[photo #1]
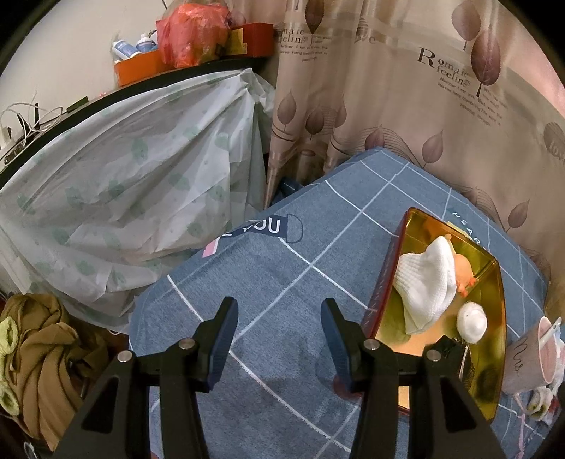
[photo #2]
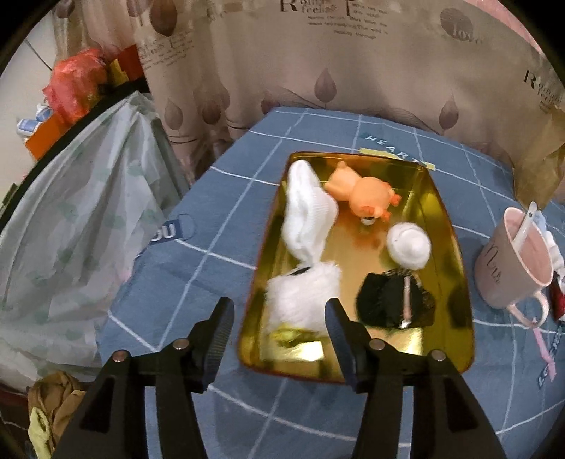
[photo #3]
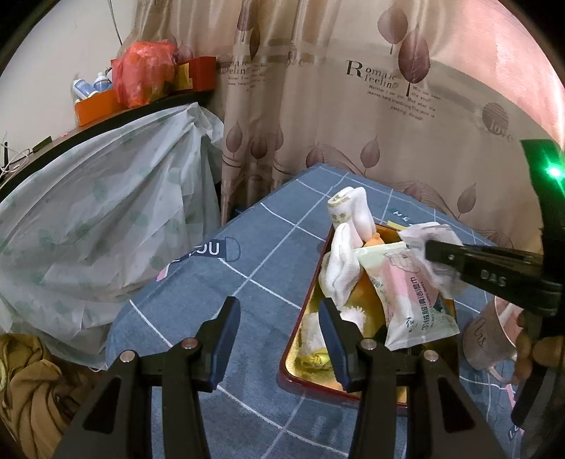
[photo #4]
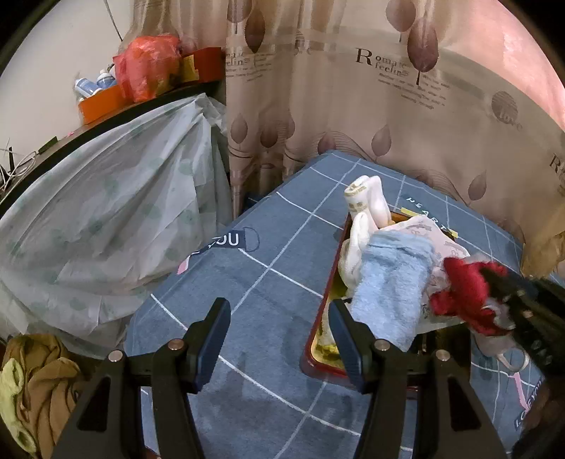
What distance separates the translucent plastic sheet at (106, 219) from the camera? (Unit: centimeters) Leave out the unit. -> 45.5
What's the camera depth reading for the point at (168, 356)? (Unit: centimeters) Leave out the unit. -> 6.6
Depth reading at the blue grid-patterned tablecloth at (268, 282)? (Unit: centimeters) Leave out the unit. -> 26.5
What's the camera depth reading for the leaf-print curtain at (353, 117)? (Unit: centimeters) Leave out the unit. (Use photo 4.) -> 46.2
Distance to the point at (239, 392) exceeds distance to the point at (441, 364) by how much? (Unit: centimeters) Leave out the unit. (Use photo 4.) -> 11.8
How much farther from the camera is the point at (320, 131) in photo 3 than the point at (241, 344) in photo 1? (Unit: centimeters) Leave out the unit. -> 34.1
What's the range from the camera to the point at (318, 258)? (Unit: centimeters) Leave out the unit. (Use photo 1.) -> 24.7
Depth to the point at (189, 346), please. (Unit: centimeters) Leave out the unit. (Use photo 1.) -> 7.2
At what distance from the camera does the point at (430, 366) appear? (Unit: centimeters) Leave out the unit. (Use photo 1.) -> 5.6
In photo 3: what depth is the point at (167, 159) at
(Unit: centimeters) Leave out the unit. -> 55.3
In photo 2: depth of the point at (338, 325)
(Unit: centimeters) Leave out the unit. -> 9.3
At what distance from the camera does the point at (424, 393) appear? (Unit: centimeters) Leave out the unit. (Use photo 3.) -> 4.6
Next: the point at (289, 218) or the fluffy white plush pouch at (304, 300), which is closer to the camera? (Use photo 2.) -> fluffy white plush pouch at (304, 300)
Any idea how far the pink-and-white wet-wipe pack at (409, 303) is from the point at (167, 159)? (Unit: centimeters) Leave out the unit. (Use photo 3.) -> 67.0
